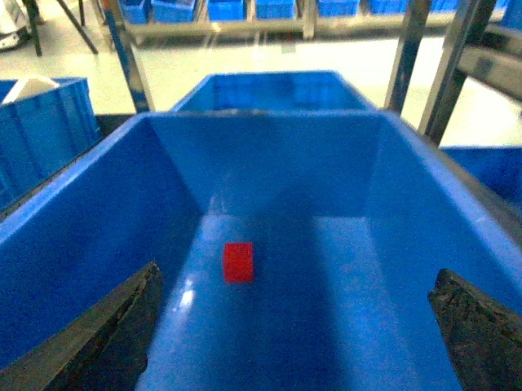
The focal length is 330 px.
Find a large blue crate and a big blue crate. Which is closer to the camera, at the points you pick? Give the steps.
Large blue crate: pixel (188, 199), depth ~ 51.7 cm
Big blue crate: pixel (47, 128), depth ~ 69.2 cm
Compare the depths: 51.7 < 69.2
Answer: large blue crate
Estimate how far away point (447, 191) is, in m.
0.263
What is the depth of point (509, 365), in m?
0.072
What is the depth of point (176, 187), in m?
0.502
